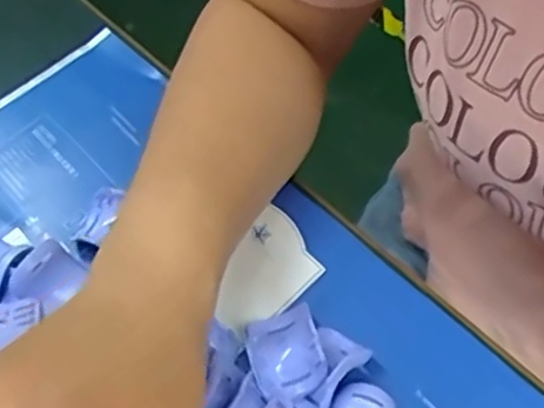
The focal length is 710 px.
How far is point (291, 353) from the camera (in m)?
0.30
